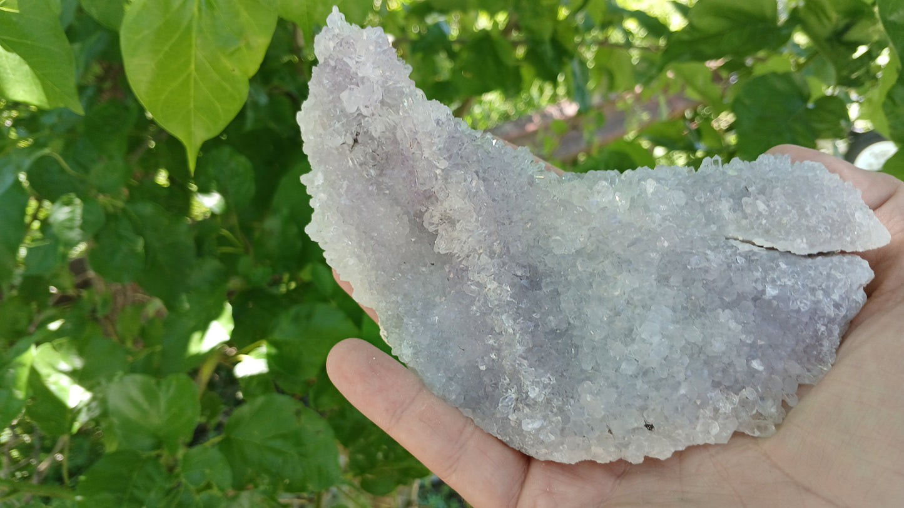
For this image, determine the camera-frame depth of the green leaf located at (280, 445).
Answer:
Depth: 363 millimetres.
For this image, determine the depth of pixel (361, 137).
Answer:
Depth: 300 millimetres.
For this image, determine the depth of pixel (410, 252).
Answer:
Depth: 328 millimetres.
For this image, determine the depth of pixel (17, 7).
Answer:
Depth: 249 millimetres.
